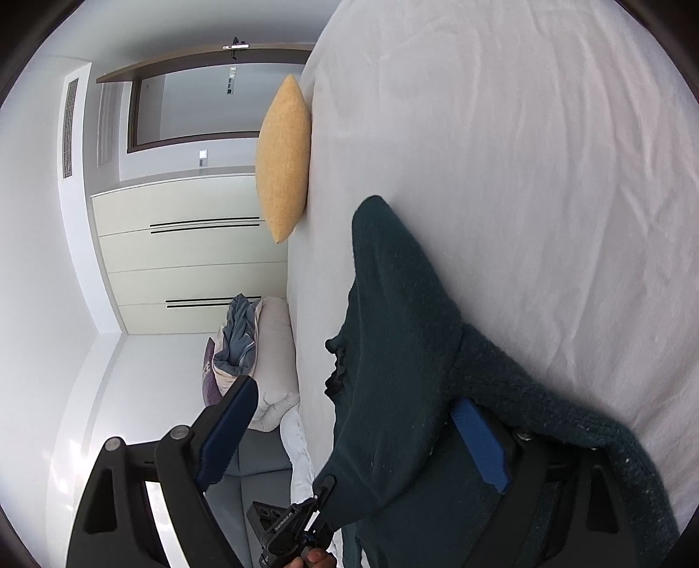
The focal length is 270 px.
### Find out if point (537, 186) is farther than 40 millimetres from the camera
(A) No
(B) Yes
B

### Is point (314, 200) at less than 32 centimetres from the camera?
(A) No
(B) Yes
A

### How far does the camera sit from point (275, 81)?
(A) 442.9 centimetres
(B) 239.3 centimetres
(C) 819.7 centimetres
B

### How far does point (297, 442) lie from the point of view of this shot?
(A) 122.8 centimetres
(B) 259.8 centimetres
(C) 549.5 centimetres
A

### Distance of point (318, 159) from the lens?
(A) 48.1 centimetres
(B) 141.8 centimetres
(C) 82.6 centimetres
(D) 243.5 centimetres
A

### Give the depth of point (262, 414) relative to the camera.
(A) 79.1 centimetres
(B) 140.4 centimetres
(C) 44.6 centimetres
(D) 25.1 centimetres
B

